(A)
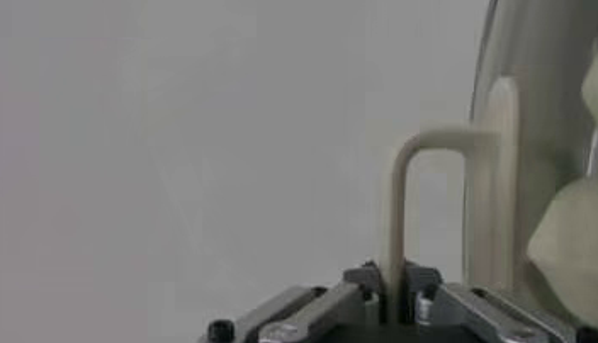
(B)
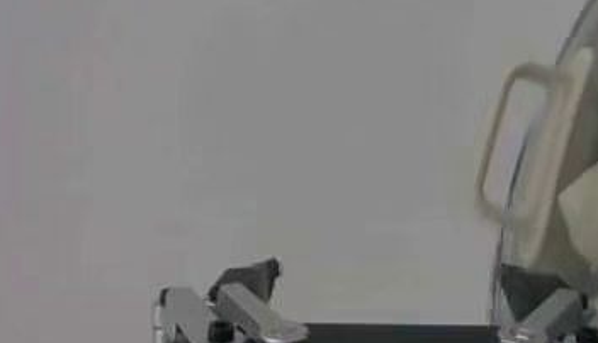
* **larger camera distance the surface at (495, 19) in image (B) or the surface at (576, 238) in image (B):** the surface at (495, 19) in image (B)
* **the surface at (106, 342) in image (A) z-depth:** 56 cm
